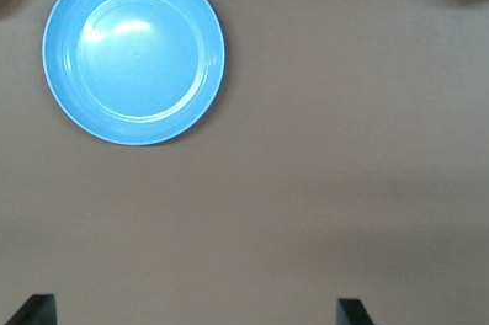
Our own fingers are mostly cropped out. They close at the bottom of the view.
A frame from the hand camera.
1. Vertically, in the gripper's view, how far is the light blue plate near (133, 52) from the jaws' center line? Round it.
Jog 0.11 m up.
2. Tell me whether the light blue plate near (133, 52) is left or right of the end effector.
Easy: left.
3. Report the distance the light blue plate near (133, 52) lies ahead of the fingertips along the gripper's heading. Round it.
0.39 m more.
